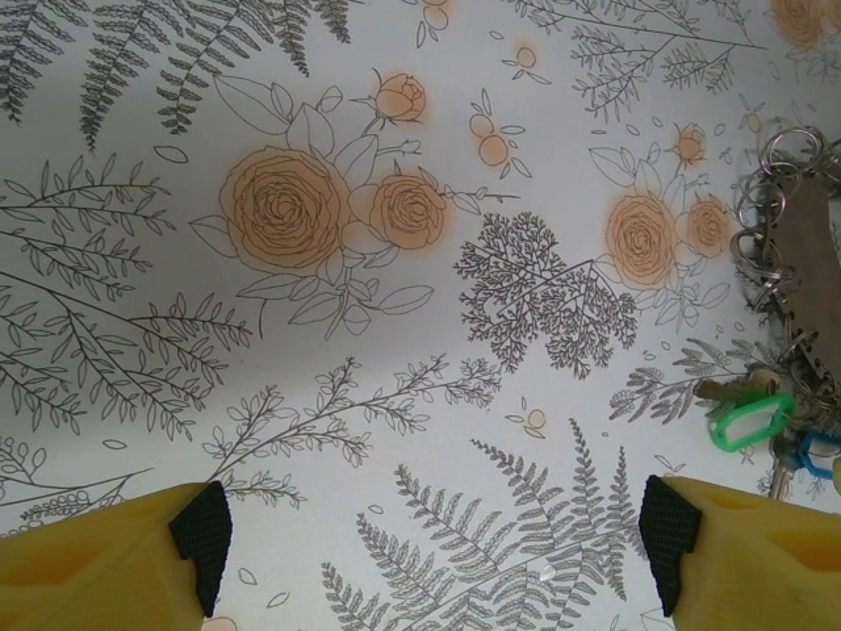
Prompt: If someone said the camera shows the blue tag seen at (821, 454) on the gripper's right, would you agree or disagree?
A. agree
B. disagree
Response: A

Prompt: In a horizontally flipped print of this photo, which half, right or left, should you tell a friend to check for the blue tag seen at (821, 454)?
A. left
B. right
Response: A

